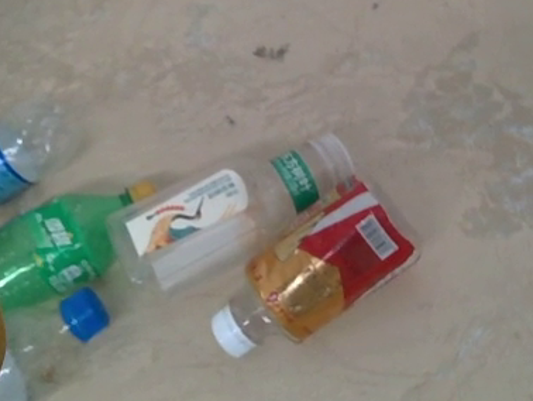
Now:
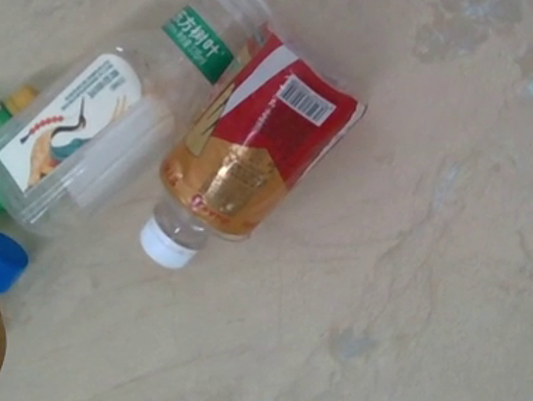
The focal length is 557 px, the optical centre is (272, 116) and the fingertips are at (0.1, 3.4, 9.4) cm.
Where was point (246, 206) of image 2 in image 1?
[309, 312]
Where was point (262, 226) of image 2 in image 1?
[312, 339]
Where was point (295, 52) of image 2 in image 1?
[376, 199]
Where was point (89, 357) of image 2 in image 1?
out of view
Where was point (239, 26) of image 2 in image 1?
[329, 173]
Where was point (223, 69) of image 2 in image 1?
[309, 204]
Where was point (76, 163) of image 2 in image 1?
[184, 245]
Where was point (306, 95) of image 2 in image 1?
[378, 233]
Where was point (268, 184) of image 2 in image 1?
[332, 297]
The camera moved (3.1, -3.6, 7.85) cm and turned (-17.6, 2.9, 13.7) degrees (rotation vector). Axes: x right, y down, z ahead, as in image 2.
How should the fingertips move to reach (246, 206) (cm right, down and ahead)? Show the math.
In image 1: (309, 312)
Lens distortion: small
Without the rotation = (309, 312) rotated by (17.6, -2.9, -13.7) degrees = (303, 125)
Shift in y = 125 - 206 = -81 px
Pixels from centre = 125 - 116 = 9 px
Depth = (focal length × move down - pixels from centre × move ahead) / shift = (557 × (-3.6) - 9 × 7.85) / (-81) = (-2005.2 - 70.65) / (-81) = -2075.85 / (-81) = 25.6 cm
Right of the camera = (x - centre x) × depth / focal length = (246 - 272) × 25.6 / 557 = -1.2 cm
Down from the camera = (y - centre y) × depth / focal length = (206 - 116) × 25.6 / 557 = 4.1 cm
Offset = (right, down, depth) - fingertips = (-1.2, 4.1, 25.6) - (0.1, 3.4, 9.4) = (-1.3, 0.7, 16.2) cm
Would closing now pinch that exact spot? no
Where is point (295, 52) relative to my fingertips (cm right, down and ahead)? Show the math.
In image 1: (376, 199)
Lens distortion: small
Without the rotation = (376, 199) rotated by (17.6, -2.9, -13.7) degrees = (344, 4)
Shift in x = 344 - 295 = 49 px
Pixels from centre = 344 - 272 = 72 px
Depth = (focal length × move right - pixels from centre × move ahead) / shift = (557 × 3.1 - 72 × 7.85) / 49 = (1726.7 - 565.2) / 49 = 1161.5 / 49 = 23.7 cm
Right of the camera = (x - centre x) × depth / focal length = (295 - 272) × 23.7 / 557 = 1.0 cm
Down from the camera = (y - centre y) × depth / focal length = (52 - 116) × 23.7 / 557 = -2.7 cm
Offset = (right, down, depth) - fingertips = (1.0, -2.7, 23.7) - (0.1, 3.4, 9.4) = (0.9, -6.1, 14.3) cm
Would closing now pinch that exact spot? no
